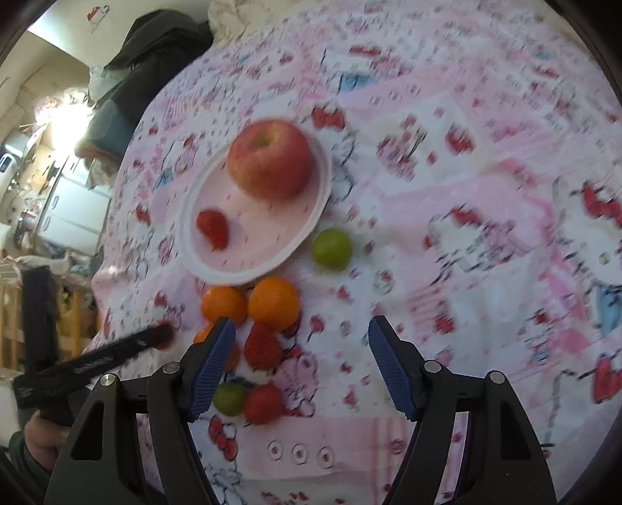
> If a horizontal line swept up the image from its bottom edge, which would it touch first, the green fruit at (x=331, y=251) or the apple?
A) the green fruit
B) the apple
A) the green fruit
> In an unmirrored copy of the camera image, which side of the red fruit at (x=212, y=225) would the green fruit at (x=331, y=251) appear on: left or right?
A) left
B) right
B) right
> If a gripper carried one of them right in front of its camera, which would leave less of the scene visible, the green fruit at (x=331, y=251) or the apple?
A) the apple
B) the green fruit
A) the apple
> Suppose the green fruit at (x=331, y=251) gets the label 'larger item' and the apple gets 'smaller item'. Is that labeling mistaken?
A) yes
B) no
A) yes
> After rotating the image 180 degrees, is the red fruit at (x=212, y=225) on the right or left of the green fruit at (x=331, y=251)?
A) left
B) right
B) right
